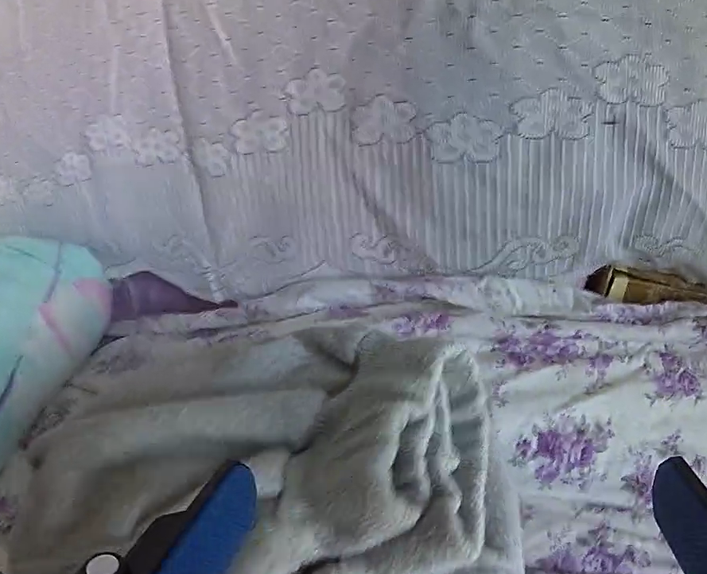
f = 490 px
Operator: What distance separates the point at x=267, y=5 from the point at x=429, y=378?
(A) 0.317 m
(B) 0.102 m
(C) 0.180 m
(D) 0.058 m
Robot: (A) 0.317 m
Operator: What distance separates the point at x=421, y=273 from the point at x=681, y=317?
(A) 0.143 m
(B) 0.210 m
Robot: (B) 0.210 m
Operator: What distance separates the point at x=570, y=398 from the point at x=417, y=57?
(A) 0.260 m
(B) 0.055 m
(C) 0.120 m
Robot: (A) 0.260 m
